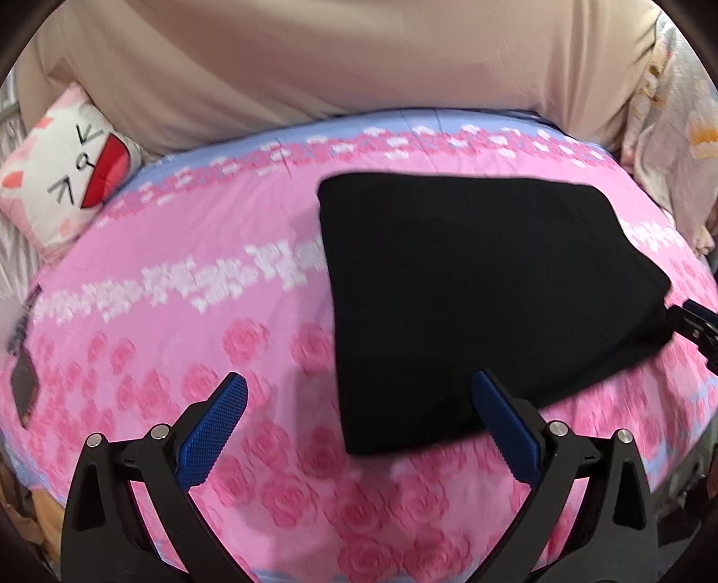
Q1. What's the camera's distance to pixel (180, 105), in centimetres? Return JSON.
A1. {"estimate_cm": 37.5}

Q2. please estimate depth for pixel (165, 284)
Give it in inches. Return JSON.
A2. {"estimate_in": 9.2}

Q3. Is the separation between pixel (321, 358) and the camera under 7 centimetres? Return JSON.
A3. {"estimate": false}

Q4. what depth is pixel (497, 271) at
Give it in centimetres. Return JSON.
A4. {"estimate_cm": 15.4}

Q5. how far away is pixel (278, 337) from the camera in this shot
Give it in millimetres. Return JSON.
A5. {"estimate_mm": 188}

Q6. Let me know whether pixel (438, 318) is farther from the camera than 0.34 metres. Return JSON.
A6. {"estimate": false}

